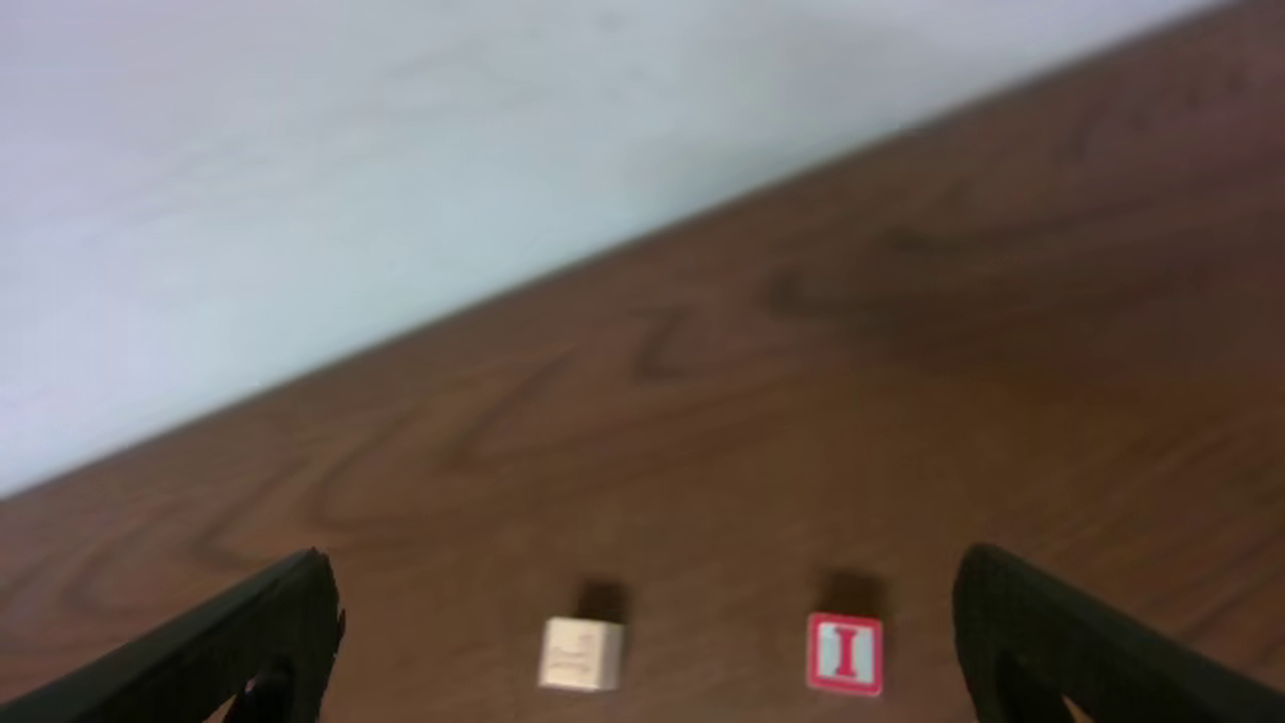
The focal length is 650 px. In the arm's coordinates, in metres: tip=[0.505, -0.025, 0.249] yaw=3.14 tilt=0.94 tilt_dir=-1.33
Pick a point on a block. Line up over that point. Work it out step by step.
Block: pixel (583, 641)
Going straight down, the gripper lands at: (802, 663)
Offset right in the picture ≈ -0.101 m
Offset up in the picture ≈ 0.009 m
Picture right, in the arm's axes = (cos(yaw), sin(yaw)) = (cos(3.14), sin(3.14)) = (-1.000, 0.002)
Picture up, in the arm's axes = (-sin(yaw), cos(yaw)) = (-0.002, -1.000)
Move = offset right × picture right + offset up × picture up = -0.101 × (-1.000, 0.002) + 0.009 × (-0.002, -1.000) = (0.101, -0.009) m
Goal = tip + move = (0.505, -0.025) + (0.101, -0.009) = (0.606, -0.034) m
Length of the move = √(0.101² + (-0.009)²) = 0.101 m
Lined up to begin with (within 0.02 m)? 0.101 ≥ 0.02, so no
